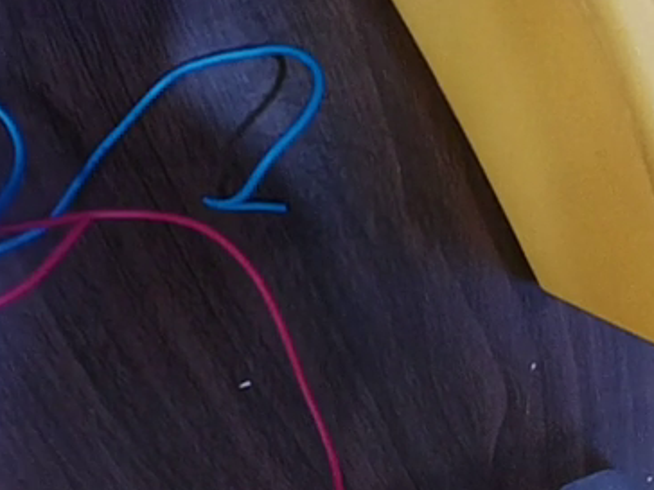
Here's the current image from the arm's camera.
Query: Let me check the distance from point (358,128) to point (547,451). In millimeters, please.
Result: 131 millimeters
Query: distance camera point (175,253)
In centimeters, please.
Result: 13.8 centimeters
